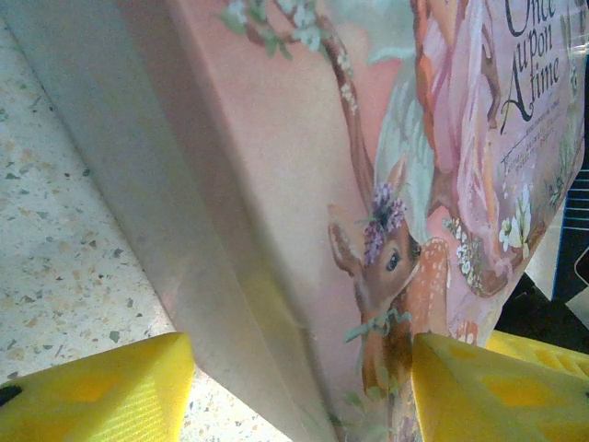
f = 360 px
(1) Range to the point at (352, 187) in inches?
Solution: 2.6 inches
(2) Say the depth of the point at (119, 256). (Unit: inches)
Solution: 4.7 inches
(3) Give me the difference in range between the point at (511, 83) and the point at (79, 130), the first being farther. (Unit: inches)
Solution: 1.2 inches
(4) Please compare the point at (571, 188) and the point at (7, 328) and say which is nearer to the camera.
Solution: the point at (7, 328)
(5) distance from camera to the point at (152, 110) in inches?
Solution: 2.3 inches
